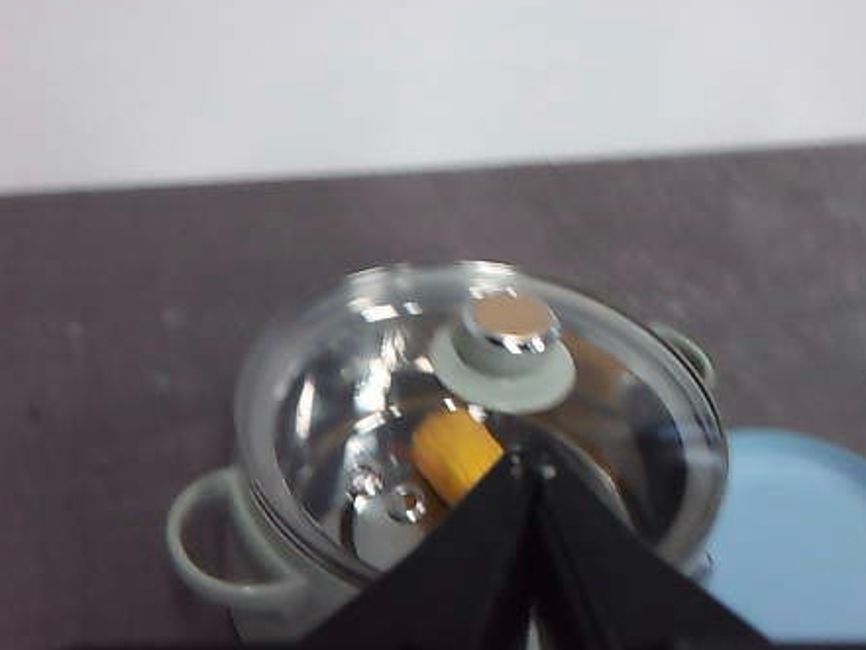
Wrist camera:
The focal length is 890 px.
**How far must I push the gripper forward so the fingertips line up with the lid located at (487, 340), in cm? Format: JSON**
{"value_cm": 24.6}

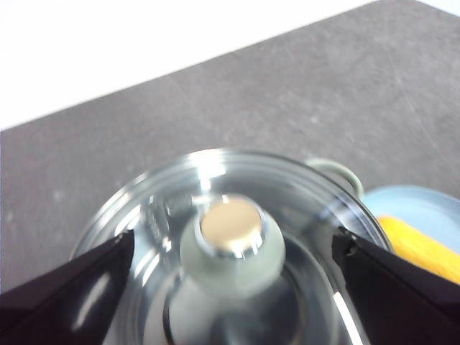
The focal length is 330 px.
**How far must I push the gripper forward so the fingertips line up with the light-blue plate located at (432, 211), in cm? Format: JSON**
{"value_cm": 26.0}

